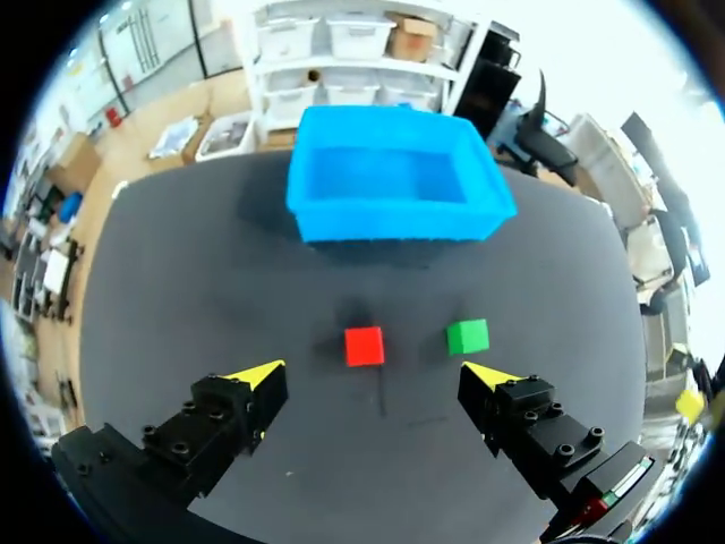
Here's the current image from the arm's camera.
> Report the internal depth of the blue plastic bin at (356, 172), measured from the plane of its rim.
6.8 centimeters
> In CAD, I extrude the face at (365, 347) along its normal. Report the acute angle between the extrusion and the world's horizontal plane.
89 deg
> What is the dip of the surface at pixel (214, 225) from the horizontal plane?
0 deg
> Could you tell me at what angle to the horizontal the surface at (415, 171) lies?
2 deg
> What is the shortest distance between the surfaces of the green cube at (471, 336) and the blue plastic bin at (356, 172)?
9.4 centimeters
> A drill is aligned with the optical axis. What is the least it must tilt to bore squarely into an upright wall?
68 deg
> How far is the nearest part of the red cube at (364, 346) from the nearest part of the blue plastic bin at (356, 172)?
9.2 centimeters
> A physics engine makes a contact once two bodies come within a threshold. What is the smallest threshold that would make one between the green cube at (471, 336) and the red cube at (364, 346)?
7.2 centimeters
